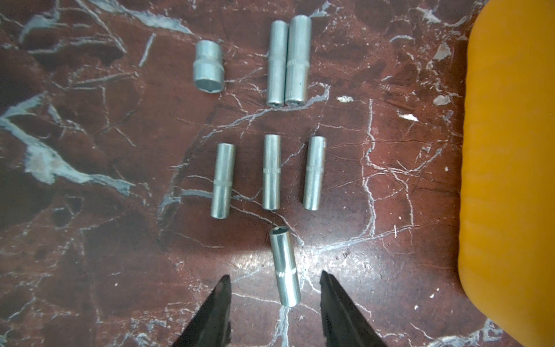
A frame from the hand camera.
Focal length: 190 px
[request] Reading the photo row by row from the top, which of the long socket at (280, 234) or the steel socket at (301, 24) would you reach first? Return JSON.
[reply] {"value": "the steel socket"}
[request] Sweeping your gaze from the left side of the picture, which of the steel socket at (301, 24) or the short socket at (209, 60) would you notice later? Return JSON.
[reply] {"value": "the steel socket"}
[request] A vertical partition drawn in the image halfway between the steel socket at (301, 24) and the short socket at (209, 60) splits the picture in two. Which part holds the steel socket at (301, 24): left or right? Return JSON.
[reply] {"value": "right"}
[request] In top-left-origin pixel coordinates, would checking whether the y of the long socket at (280, 234) exceeds the y of the steel socket at (301, 24) return true? Return JSON.
[reply] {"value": "yes"}
